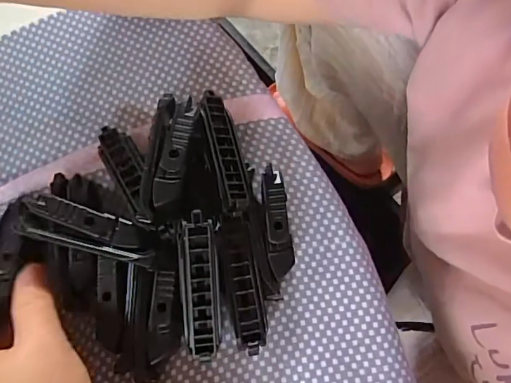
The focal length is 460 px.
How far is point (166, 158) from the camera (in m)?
0.24
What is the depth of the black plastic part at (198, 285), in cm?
24.5
